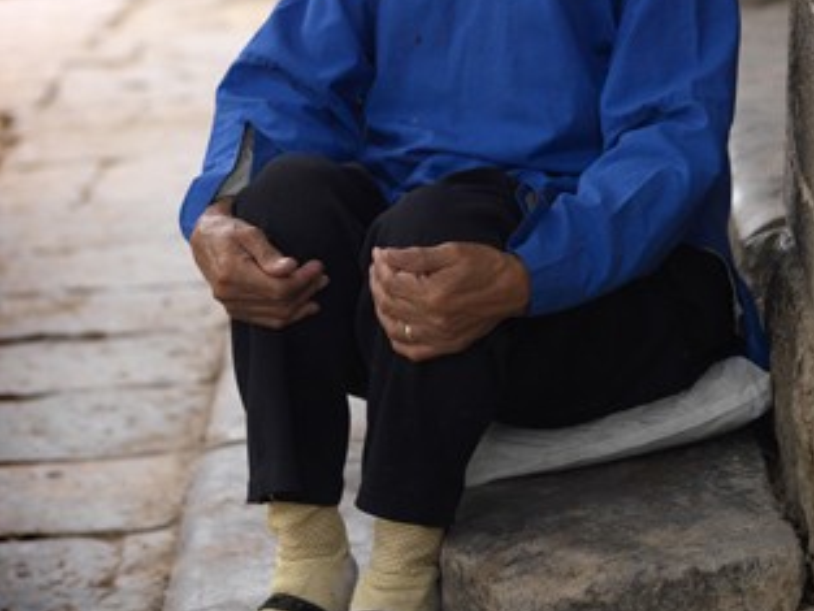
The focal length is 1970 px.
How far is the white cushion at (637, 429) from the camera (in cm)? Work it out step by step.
Edge pixels: (465, 477), (771, 383)
Real size ≈ 39.0 cm
Size in the image = √((771 - 465)² + (477 - 383)²) = 320 px
Depth = focal length · real size / size in the image = 1970 · 39.0 / 320 = 240.1 cm
